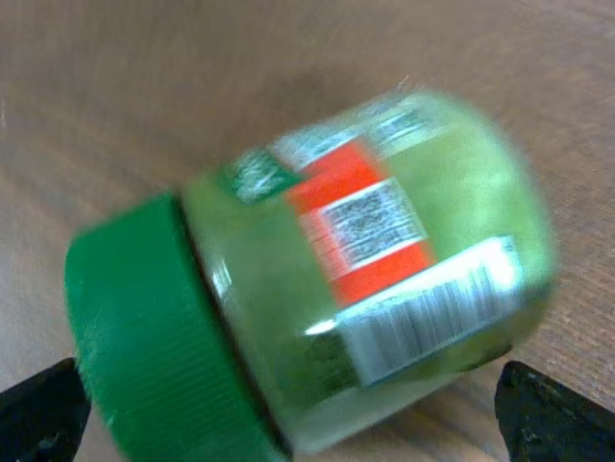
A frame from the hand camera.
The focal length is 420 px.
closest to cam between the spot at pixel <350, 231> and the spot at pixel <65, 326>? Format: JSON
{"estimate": "spot at pixel <350, 231>"}
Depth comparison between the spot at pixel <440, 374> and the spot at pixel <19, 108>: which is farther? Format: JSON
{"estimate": "spot at pixel <19, 108>"}
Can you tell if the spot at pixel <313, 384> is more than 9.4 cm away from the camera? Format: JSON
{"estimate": false}
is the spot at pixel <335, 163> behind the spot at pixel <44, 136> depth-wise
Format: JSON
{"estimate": false}
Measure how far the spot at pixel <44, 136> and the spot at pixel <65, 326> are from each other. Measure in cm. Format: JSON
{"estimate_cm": 7.3}
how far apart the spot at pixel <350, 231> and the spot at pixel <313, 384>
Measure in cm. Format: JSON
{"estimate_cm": 2.7}
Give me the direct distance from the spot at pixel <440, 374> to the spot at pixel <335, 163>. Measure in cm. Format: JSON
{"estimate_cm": 4.6}
